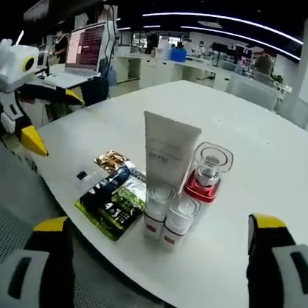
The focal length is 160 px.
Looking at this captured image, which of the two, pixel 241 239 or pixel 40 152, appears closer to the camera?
pixel 40 152

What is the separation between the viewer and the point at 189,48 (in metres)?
4.12

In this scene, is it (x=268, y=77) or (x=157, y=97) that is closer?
(x=157, y=97)

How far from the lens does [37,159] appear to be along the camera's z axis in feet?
1.12

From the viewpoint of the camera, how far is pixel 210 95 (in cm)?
86.7

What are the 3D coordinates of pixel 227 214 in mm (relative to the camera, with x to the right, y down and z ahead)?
(142, 119, 263)

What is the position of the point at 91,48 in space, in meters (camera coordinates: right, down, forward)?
(-0.274, -0.451, 0.514)

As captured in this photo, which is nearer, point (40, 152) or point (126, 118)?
point (40, 152)

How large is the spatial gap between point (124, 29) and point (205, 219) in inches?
239.57

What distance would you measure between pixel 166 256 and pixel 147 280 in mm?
50

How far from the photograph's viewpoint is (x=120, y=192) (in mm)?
290

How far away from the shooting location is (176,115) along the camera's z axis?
584 mm

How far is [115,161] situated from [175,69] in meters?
2.63

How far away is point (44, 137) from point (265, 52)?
564.3cm

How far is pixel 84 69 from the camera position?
1.902ft

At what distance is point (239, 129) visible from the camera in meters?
0.54

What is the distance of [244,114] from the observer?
0.68 m
